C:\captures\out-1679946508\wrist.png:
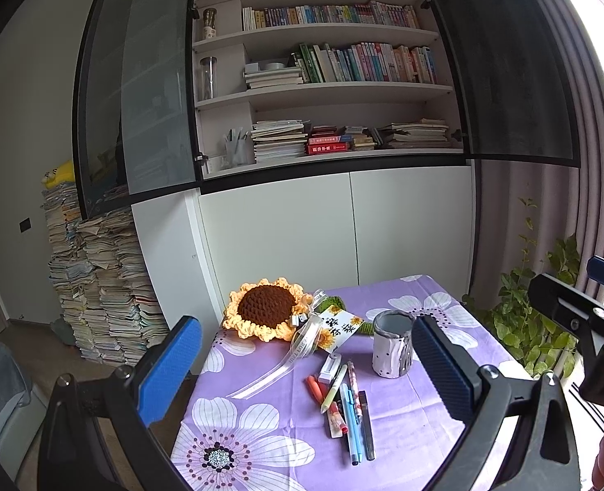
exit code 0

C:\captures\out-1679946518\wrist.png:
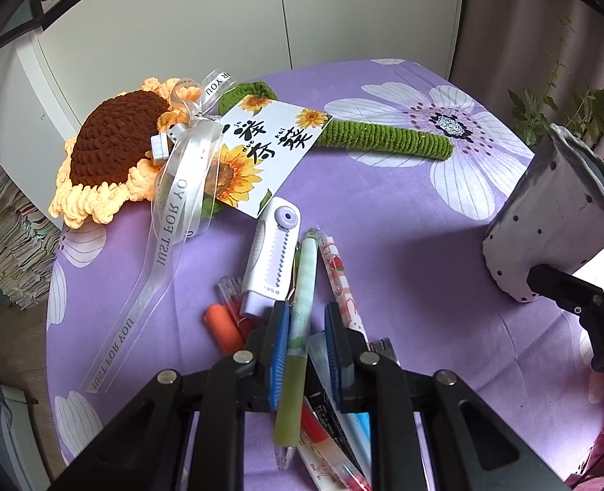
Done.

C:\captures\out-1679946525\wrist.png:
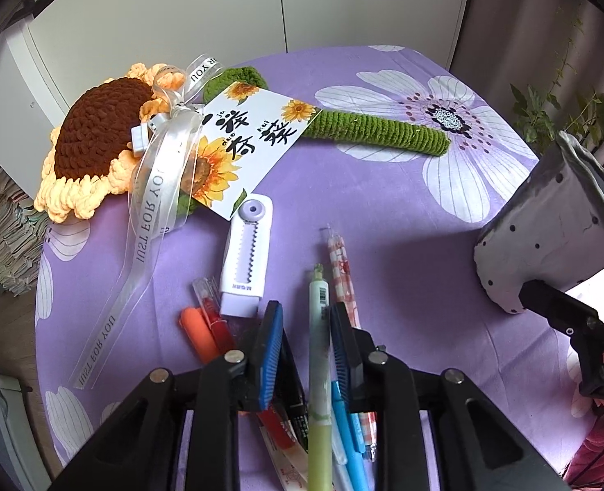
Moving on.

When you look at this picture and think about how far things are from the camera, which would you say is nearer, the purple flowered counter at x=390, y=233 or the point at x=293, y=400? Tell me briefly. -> Pretty sure it's the point at x=293, y=400.
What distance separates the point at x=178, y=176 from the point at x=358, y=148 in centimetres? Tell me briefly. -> They're about 13.7 centimetres apart.
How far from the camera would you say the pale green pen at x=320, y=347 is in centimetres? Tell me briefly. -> I'd estimate 11.2 centimetres.
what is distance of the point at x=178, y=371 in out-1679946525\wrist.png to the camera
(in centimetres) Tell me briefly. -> 12.2 centimetres from the camera.
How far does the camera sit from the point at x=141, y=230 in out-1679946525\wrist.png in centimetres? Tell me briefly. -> Somewhere near 13.5 centimetres.
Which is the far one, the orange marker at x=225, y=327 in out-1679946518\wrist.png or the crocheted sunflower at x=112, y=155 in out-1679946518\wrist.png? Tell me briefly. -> The crocheted sunflower is more distant.
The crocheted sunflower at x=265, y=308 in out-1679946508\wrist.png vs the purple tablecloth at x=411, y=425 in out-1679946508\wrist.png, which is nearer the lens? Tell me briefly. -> The purple tablecloth is nearer.
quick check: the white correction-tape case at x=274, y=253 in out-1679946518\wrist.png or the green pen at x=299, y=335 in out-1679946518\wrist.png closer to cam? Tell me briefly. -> The green pen, it seems.
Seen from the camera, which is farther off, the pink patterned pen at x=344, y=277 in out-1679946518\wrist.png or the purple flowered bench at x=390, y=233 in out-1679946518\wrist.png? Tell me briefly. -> The purple flowered bench is further away.
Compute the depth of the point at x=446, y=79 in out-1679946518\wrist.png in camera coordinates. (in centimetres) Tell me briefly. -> The point at x=446, y=79 in out-1679946518\wrist.png sits about 60.0 centimetres away.
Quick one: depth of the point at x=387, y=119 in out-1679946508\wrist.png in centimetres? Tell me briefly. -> 104.1 centimetres from the camera.
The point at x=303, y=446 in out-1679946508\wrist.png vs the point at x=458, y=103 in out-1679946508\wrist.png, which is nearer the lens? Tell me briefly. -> The point at x=303, y=446 in out-1679946508\wrist.png is in front.
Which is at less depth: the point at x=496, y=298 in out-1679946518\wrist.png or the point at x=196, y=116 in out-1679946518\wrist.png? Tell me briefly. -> The closer one is the point at x=496, y=298 in out-1679946518\wrist.png.
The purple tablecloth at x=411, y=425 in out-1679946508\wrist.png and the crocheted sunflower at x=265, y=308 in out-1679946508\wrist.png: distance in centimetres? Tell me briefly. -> My estimate is 36.2 centimetres.
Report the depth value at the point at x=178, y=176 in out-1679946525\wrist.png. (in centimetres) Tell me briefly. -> It's roughly 13.6 centimetres from the lens.
